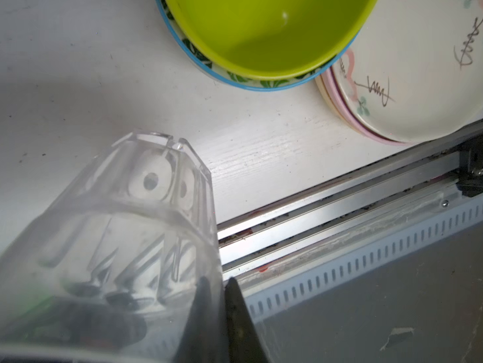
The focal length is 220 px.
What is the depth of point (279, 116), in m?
0.218
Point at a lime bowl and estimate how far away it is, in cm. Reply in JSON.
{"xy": [269, 20], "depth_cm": 14.4}
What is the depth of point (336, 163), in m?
0.244
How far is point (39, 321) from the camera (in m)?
0.122
